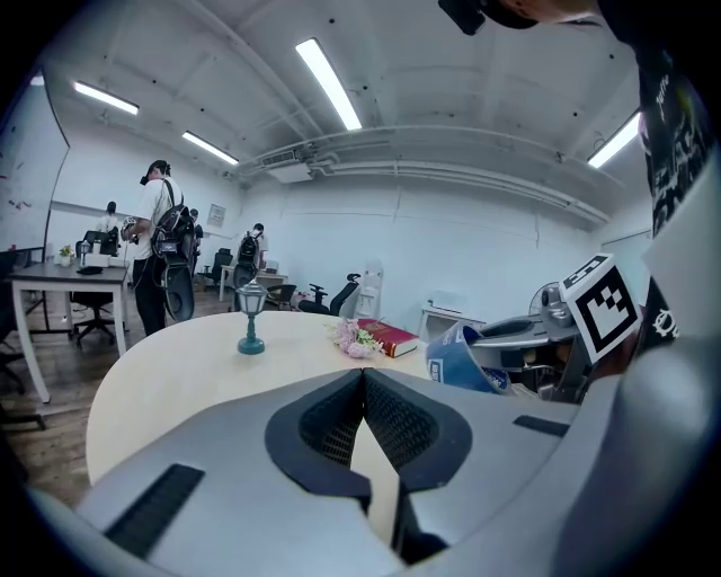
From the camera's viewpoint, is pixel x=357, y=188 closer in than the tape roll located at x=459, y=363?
No
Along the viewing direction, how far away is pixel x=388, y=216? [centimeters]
290.8 cm
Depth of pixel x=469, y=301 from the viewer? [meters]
2.453 m
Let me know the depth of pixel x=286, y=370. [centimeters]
36.8 cm
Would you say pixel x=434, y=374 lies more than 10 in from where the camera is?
No
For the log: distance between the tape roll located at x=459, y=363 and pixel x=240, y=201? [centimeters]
594.0 cm
